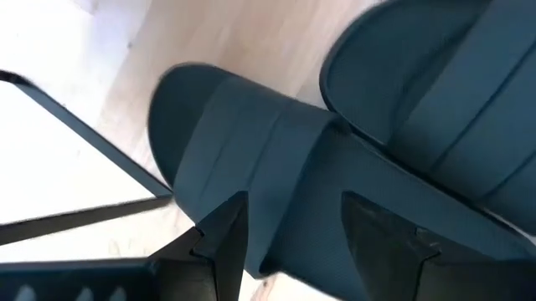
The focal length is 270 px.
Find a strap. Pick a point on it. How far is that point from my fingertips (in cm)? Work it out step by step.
Where the fingertips would meet: pixel (295, 200), depth ≈ 11.0 cm
Strap: pixel (501, 37), depth ≈ 10.8 cm
Forward = object depth − fingertip depth = 10.8 − 11.0 = -0.2 cm
Right of the fingertips ≈ 8.3 cm
Down from the fingertips ≈ -6.6 cm
Distance = √(forward² + right² + down²) = √((-0.2)² + 8.3² + (-6.6)²) = 10.6 cm
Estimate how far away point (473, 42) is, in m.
0.112
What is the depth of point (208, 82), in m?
0.153
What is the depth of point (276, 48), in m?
0.183
